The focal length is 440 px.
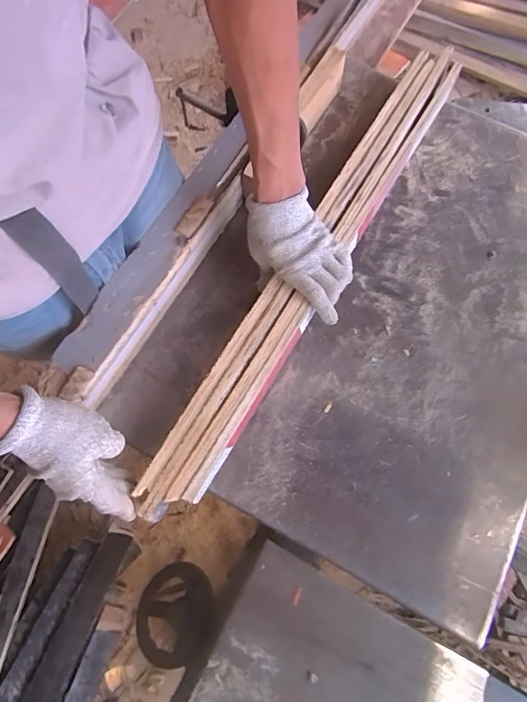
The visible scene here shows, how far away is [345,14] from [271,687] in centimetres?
93.8

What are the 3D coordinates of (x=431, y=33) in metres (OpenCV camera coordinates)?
(0.663, -1.254, 1.717)

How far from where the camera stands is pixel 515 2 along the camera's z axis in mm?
1818

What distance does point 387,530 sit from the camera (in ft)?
1.653

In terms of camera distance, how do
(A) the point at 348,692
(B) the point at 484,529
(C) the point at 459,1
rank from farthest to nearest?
1. (C) the point at 459,1
2. (B) the point at 484,529
3. (A) the point at 348,692

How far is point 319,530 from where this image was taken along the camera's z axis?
505mm

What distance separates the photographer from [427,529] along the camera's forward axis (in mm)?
508

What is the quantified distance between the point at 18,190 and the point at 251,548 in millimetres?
957

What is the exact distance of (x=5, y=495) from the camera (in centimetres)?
107.0

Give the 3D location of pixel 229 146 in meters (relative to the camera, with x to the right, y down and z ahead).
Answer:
(-0.049, -0.294, 0.636)

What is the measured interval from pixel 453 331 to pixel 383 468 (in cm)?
21.7

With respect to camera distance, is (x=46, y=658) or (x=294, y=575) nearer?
(x=294, y=575)

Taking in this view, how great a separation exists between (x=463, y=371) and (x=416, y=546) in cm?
22.9

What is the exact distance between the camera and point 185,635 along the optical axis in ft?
1.956

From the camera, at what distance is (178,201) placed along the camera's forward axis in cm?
60.0

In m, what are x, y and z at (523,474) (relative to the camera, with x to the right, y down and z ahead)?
(0.313, 0.149, 0.525)

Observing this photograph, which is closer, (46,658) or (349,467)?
(349,467)

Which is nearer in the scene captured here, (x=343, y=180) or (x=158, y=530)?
(x=343, y=180)

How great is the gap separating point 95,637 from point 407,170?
119.4 cm

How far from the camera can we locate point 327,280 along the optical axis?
55.5 cm

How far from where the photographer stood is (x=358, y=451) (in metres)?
0.540

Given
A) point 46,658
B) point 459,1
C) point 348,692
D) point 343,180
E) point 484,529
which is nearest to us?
point 348,692

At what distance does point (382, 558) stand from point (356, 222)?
1.394 feet
